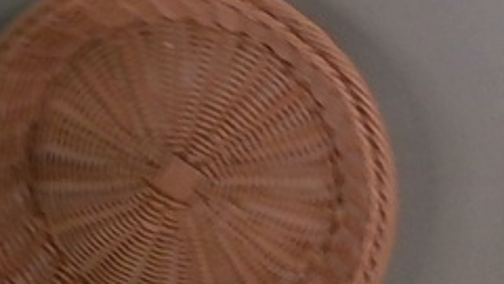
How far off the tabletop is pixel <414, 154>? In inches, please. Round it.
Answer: 0 inches
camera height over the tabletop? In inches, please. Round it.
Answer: 21 inches
